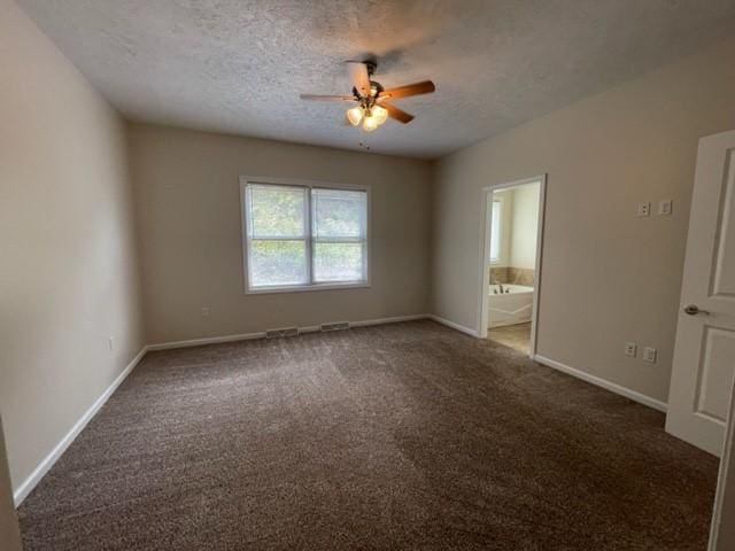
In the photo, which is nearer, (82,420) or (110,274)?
(82,420)

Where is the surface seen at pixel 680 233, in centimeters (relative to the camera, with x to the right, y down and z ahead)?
(233, -31, 224)

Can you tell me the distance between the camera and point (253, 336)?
13.5ft

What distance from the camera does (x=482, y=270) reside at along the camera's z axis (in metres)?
4.10

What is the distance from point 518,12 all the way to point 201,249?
379 cm

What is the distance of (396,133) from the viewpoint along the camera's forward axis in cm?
368

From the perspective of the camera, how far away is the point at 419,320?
16.6 feet

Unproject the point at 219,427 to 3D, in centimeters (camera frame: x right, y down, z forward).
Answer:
(-108, 111, 220)

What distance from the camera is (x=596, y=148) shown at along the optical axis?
2.72 m

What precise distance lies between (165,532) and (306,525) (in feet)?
2.14

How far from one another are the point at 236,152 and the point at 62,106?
5.95ft

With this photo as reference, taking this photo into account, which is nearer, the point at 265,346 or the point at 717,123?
the point at 717,123

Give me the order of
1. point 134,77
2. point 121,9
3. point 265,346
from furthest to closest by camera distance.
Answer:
point 265,346 > point 134,77 > point 121,9

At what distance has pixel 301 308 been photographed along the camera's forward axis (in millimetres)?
4355

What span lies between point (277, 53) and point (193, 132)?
2.08 meters

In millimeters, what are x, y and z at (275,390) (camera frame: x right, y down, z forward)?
(-840, 1049, 2734)

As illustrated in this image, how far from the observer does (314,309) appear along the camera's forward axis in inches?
175

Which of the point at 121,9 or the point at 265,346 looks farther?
the point at 265,346

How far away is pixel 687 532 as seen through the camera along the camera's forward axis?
1396mm

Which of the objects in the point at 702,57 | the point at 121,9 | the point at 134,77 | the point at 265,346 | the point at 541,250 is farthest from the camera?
the point at 265,346

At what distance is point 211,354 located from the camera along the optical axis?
3.57 metres

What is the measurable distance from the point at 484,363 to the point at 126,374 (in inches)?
146

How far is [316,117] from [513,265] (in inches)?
185
